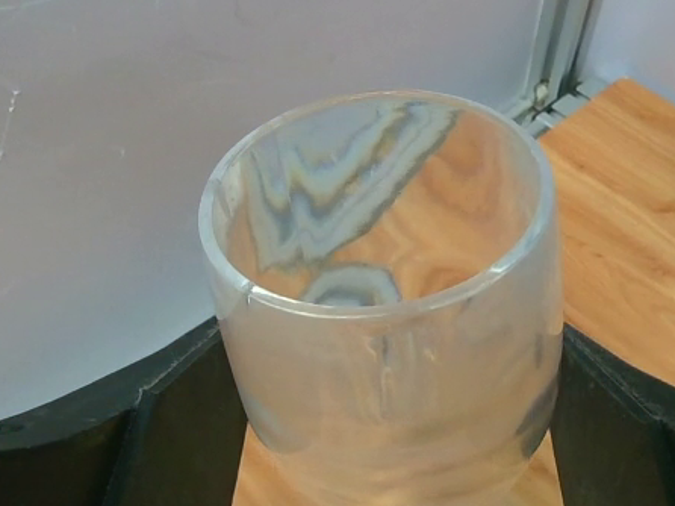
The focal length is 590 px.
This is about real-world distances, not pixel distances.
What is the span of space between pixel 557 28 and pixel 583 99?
0.06 m

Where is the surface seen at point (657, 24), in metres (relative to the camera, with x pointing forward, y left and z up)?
(0.381, -0.218, 0.156)

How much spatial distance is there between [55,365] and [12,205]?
0.341 ft

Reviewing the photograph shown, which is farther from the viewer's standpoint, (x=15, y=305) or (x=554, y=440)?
(x=15, y=305)

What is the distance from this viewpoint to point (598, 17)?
41.4cm

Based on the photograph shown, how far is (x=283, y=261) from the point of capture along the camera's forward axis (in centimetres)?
13.9

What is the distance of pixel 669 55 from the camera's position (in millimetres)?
385

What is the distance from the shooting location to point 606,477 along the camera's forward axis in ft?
0.32

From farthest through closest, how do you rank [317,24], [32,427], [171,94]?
1. [317,24]
2. [171,94]
3. [32,427]

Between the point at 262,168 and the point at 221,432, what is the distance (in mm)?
55

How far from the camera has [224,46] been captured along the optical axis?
269mm

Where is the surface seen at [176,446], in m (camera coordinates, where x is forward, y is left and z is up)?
(0.098, 0.026, -0.031)

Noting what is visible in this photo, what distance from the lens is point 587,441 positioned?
107mm

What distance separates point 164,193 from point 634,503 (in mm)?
258

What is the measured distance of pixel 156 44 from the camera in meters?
0.25

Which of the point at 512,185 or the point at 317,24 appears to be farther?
the point at 317,24

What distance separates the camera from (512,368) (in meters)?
0.10

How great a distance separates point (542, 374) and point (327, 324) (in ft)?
0.16

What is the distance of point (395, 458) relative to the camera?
0.346 feet

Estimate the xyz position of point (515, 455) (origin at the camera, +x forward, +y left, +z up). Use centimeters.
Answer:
(11.7, -3.6, -4.1)

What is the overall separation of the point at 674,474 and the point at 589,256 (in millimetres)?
283

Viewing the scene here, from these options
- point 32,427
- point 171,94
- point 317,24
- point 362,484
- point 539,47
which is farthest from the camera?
point 539,47

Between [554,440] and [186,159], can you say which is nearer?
[554,440]
